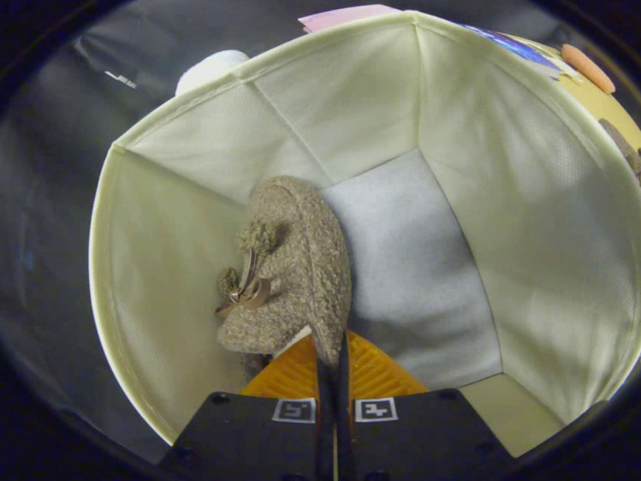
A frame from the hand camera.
The camera sees the point at (450,313) at a depth of 16.3 centimeters.
When the point at (434,184) and the point at (487,312) are compared by camera distance, the farther is the point at (434,184).
In camera coordinates, the point at (358,157) has a depth of 18.1 centimeters.
The point at (485,385) is at a depth of 13.1 centimeters.
Measured from the camera, the point at (499,357) is 14.0 centimeters away.
